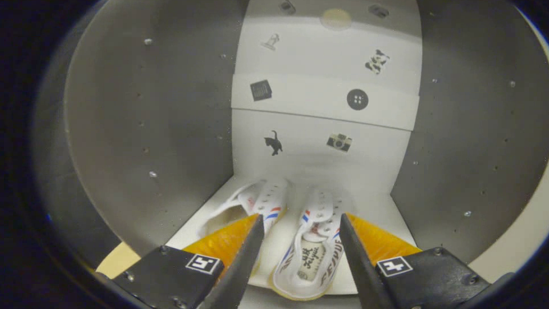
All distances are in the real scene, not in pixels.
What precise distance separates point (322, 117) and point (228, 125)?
183 mm

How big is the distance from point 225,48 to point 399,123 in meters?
0.354

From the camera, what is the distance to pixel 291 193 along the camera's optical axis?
35.2 centimetres

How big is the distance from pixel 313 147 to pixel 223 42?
0.908 ft

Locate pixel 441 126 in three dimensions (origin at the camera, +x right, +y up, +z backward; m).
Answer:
(0.240, 0.043, -0.180)

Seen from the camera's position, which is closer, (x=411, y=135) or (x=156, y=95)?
(x=156, y=95)

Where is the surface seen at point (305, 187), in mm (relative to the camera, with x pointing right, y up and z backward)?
(63, -78, -372)

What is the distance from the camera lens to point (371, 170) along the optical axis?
1.073 feet

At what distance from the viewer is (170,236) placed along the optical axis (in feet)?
0.676

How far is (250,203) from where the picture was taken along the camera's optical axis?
9.17 inches

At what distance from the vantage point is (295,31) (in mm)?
267

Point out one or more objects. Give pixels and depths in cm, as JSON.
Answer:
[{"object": "cat", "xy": [273, 143], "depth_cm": 35.8}, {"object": "shoe cabinet", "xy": [170, 108], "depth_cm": 19.5}, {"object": "pale back wall", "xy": [324, 79], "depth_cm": 28.9}, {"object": "round button", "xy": [357, 99], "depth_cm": 28.5}]

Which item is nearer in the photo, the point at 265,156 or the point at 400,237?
the point at 400,237

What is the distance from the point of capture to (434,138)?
0.201 meters

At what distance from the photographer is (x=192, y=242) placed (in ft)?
0.671

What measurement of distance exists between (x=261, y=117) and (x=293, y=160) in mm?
114

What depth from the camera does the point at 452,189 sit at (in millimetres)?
141

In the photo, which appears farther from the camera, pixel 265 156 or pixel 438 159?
pixel 265 156
